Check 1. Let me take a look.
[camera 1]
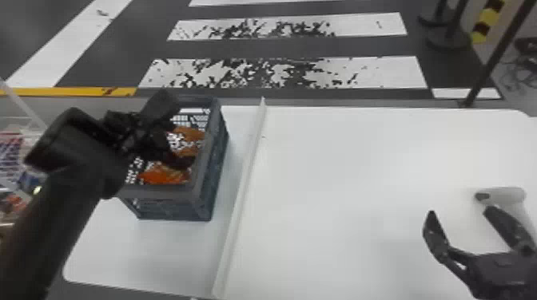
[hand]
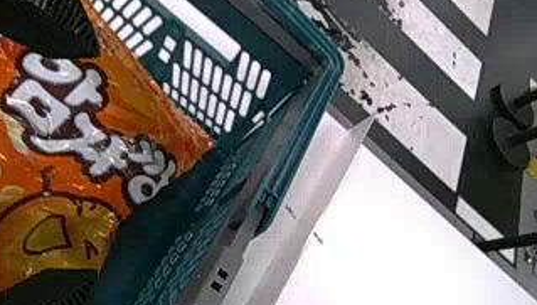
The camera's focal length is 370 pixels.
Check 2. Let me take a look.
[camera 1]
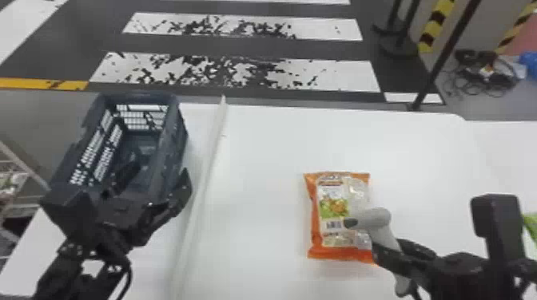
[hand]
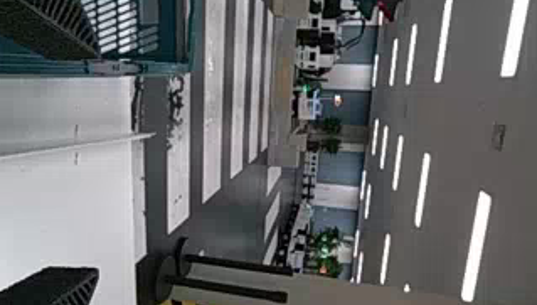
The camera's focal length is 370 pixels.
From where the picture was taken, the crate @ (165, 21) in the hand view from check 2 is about 0.4 meters away.
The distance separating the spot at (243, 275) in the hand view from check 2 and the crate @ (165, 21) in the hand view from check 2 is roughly 2.9 meters.
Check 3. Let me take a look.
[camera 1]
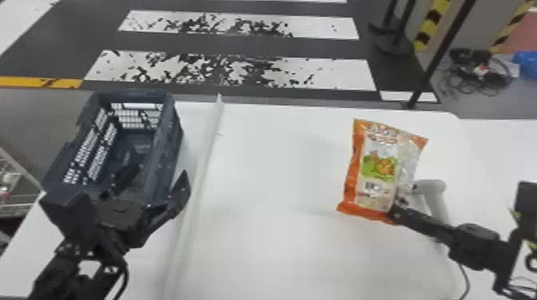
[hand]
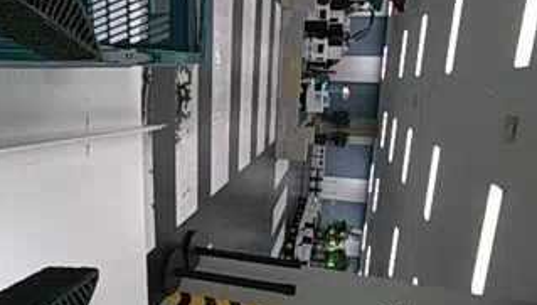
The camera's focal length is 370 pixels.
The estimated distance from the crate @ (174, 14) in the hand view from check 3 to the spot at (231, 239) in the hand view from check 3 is 4.0 meters.
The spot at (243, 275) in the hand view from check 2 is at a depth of 3.1 meters.
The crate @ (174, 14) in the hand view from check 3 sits 0.4 meters from the camera.
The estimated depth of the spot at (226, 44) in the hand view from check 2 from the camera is 3.6 meters.
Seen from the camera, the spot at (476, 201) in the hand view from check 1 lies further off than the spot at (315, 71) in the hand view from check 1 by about 1.7 meters.
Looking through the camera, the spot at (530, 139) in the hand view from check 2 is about 3.2 meters away.
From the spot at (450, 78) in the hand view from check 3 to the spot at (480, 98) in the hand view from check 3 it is 1.4 meters.
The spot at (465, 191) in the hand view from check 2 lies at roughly 4.5 meters from the camera.
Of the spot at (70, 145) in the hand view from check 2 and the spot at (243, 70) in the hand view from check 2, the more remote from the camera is the spot at (243, 70) in the hand view from check 2.
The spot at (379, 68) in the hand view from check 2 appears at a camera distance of 13.2 meters.
